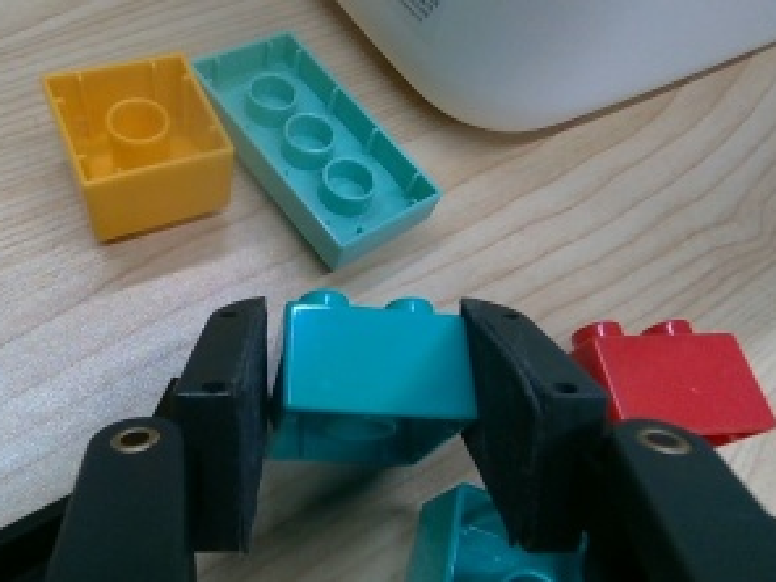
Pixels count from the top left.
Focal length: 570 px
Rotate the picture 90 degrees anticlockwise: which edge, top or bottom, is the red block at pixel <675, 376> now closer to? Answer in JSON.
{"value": "top"}

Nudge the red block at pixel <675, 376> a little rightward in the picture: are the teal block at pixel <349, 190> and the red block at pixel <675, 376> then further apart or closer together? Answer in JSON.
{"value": "further apart"}

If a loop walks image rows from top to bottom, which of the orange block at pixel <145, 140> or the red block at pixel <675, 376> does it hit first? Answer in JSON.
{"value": "the orange block"}

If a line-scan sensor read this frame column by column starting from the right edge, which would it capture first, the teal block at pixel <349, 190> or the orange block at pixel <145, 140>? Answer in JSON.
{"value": "the teal block"}

